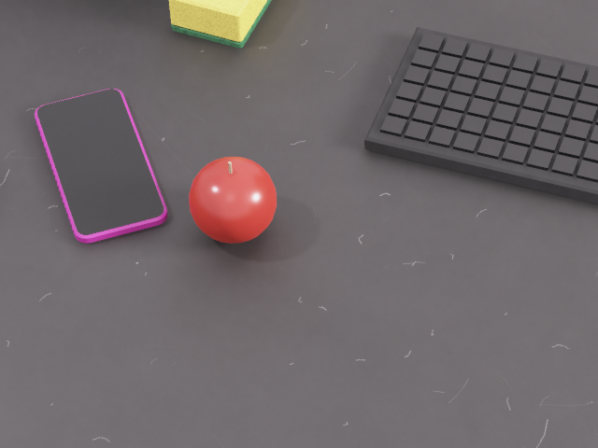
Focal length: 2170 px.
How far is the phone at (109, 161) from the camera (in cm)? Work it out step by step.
Actual span ≈ 7.0 cm
Edge pixels: (56, 179), (144, 150)
Span in the image = √((144 - 56)² + (179 - 150)²) = 93 px
Depth = focal length × actual span / span in the image = 2170 × 7.0 / 93 = 163.3 cm
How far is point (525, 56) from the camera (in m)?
1.678
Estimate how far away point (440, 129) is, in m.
1.629
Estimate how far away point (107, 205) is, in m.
1.601
